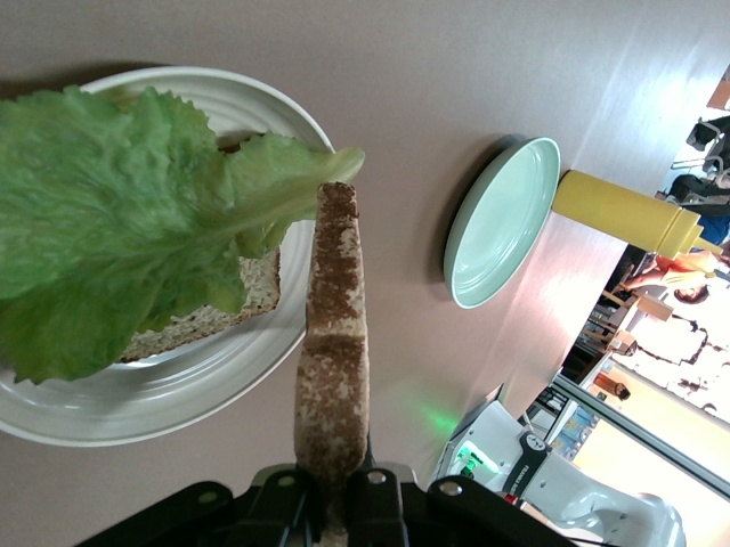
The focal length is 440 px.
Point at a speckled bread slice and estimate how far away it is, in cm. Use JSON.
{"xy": [333, 373], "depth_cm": 12.2}
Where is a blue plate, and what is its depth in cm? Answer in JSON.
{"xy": [500, 219], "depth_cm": 50.8}
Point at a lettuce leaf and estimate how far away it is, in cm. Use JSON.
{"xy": [130, 219], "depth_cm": 17.1}
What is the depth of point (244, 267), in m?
0.250
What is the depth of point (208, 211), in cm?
19.5
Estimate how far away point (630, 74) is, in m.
0.604
